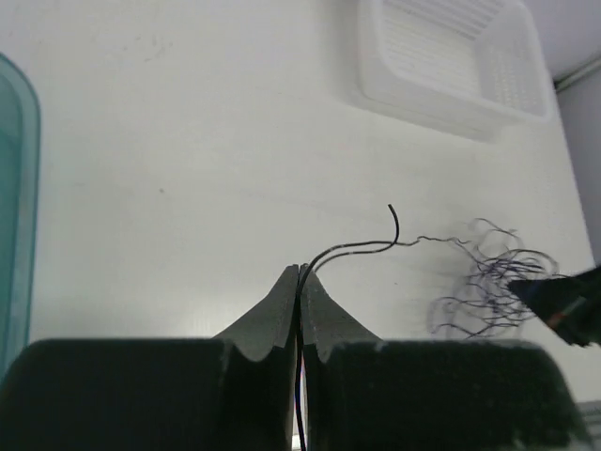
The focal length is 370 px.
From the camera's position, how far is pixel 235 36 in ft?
1.760

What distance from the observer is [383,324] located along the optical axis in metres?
0.497

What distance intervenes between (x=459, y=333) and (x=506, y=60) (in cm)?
53.0

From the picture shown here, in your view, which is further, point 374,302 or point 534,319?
point 534,319

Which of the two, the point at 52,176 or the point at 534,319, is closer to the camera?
the point at 52,176

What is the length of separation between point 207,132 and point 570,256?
27.96 inches

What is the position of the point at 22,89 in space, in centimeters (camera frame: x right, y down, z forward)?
(-24.4, -13.5, 33.5)

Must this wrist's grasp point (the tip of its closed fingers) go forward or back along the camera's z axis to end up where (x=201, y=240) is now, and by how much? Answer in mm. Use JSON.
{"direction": "forward", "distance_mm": 291}

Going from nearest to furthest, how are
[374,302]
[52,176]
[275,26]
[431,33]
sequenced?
[52,176] → [374,302] → [275,26] → [431,33]

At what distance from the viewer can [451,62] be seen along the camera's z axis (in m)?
0.699

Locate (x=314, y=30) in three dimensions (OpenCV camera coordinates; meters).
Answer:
(0.040, -0.340, 0.595)

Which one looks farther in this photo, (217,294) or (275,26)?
(275,26)

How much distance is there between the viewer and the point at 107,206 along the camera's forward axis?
1.357 ft

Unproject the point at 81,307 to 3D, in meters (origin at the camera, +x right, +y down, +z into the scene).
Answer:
(-0.216, 0.074, 0.382)

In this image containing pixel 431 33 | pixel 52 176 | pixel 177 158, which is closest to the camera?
pixel 52 176

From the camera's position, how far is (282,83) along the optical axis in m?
0.543

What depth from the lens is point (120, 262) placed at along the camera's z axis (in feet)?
1.326

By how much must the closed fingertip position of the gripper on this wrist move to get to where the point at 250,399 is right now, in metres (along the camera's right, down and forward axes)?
(-0.003, 0.003, -0.104)

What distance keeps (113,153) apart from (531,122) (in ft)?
2.057

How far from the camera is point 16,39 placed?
42.7cm

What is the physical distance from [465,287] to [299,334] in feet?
1.819

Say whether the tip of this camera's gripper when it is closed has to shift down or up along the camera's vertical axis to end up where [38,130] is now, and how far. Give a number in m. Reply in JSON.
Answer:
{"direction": "up", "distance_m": 0.113}

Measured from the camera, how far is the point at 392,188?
56.5 centimetres

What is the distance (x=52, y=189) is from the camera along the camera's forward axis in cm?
39.9

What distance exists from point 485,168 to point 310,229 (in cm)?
39.2

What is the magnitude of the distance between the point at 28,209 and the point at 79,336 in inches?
5.53

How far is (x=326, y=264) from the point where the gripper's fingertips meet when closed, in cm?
34.3
